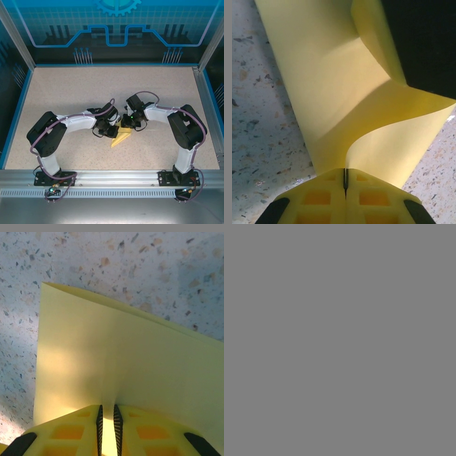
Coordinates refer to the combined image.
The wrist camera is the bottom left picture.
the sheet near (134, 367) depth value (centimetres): 8
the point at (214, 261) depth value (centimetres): 6
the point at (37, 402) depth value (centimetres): 12
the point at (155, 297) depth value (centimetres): 7
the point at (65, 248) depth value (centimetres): 8
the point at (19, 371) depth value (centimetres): 12
